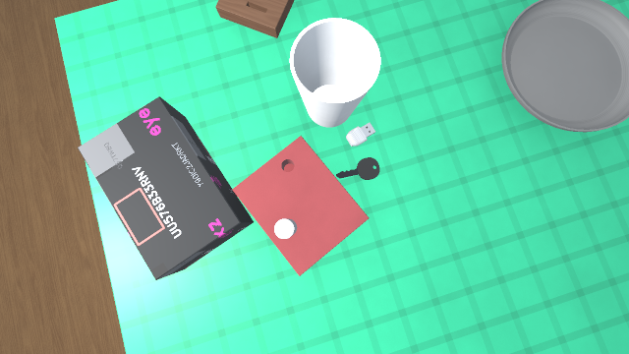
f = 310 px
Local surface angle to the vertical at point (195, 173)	90°
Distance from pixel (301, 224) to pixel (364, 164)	0.094 m
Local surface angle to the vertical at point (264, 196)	90°
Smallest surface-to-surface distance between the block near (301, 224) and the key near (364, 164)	0.006 m
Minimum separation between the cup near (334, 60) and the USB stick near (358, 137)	0.011 m
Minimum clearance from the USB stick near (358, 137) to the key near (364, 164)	0.015 m
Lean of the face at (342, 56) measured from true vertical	7°
